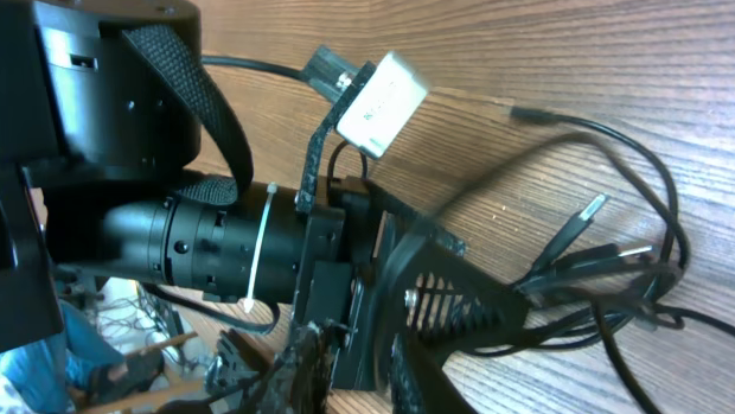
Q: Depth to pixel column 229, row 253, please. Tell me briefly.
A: 16.2 cm or so.
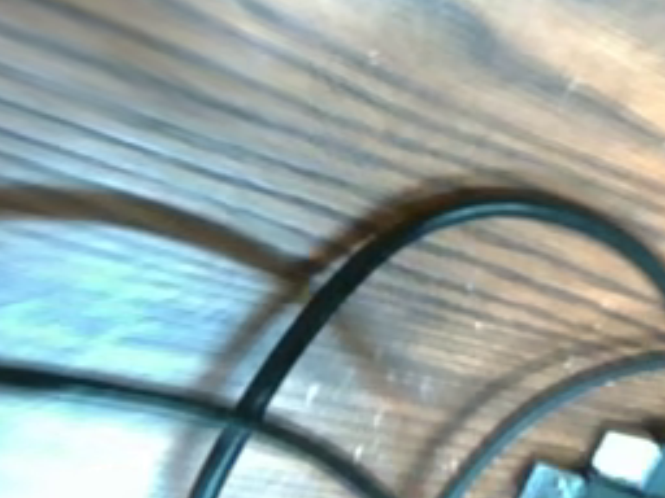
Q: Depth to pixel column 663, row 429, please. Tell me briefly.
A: 18.5 cm or so.
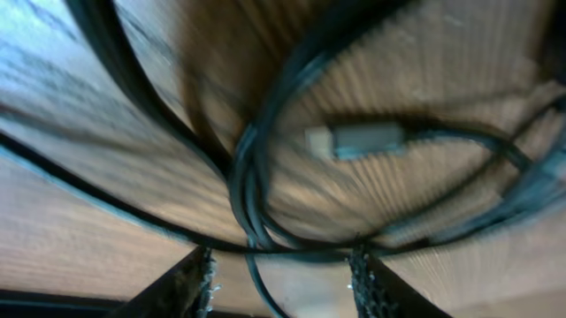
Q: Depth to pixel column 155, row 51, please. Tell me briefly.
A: 6.1 cm or so.
